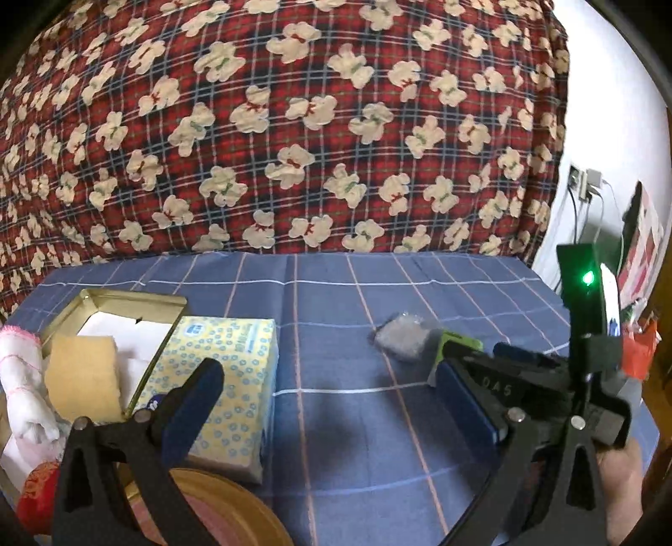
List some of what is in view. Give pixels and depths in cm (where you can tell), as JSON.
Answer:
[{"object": "round gold lid", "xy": [235, 512]}, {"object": "red soft toy", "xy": [38, 495]}, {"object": "open gold tin", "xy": [125, 298], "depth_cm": 24.5}, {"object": "tan sponge-like block", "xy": [82, 378]}]

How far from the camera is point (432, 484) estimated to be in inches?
5.53

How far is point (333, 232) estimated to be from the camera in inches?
17.85

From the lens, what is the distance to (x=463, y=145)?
1.228 ft

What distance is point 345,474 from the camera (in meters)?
0.150

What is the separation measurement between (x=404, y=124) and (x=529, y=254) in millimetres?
454

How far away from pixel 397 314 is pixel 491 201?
355mm

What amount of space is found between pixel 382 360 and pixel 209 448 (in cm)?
18.5

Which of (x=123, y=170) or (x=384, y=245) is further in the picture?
(x=384, y=245)

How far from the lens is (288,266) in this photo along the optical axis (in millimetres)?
409

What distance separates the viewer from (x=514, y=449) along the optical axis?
47 millimetres

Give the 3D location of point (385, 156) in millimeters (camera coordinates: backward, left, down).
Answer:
(-384, -95, -219)

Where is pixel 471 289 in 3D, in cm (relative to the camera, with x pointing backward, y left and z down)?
(-38.7, -24.3, 0.3)

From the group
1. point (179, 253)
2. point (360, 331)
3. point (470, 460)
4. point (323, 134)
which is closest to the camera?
point (470, 460)

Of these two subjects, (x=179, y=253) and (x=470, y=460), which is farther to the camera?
(x=179, y=253)

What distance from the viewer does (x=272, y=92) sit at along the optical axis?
0.286 metres

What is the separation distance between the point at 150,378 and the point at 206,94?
14.50 inches

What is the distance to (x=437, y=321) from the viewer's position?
0.309m
